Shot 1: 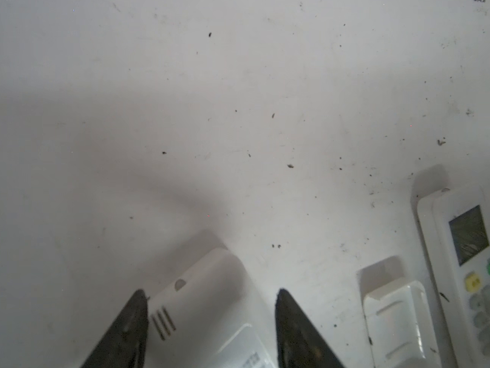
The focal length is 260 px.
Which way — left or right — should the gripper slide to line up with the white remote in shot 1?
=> right
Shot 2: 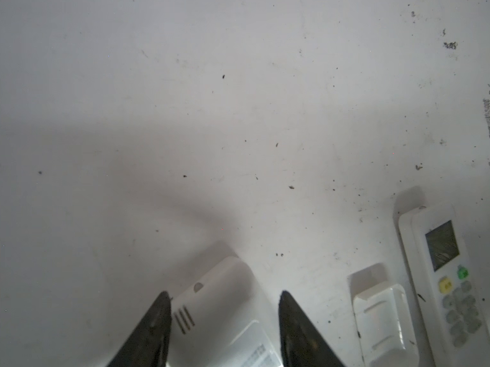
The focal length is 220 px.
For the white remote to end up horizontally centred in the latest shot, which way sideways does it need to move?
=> left
